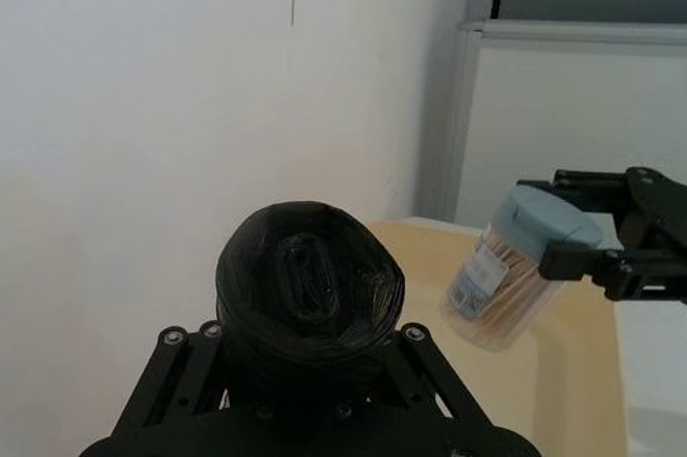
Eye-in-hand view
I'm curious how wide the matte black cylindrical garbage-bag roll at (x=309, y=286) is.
Width-wise, the matte black cylindrical garbage-bag roll at (x=309, y=286) comes in at 4.6 centimetres.

